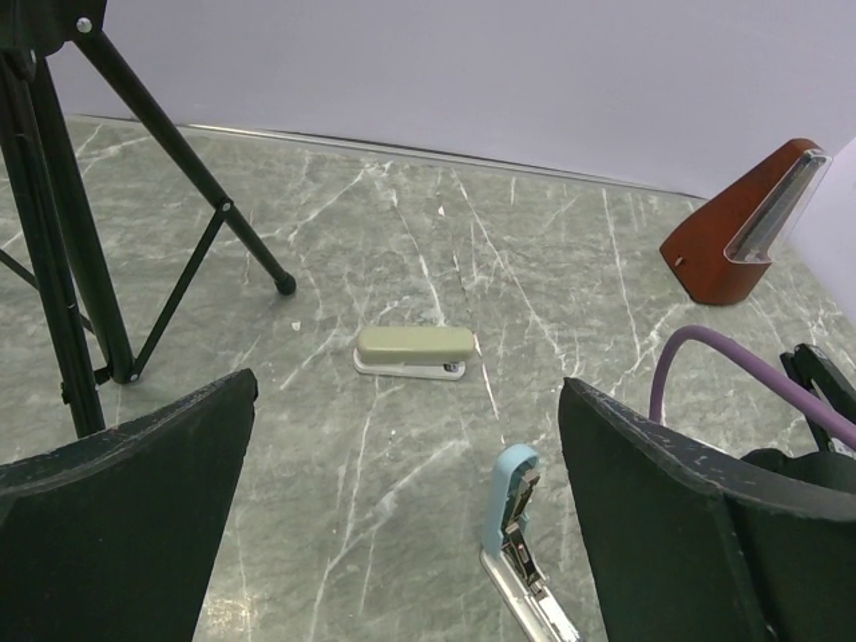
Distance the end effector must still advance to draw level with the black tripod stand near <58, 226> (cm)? 9.5 cm.
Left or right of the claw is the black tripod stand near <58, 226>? Left.
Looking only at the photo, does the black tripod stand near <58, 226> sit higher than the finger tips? Yes.
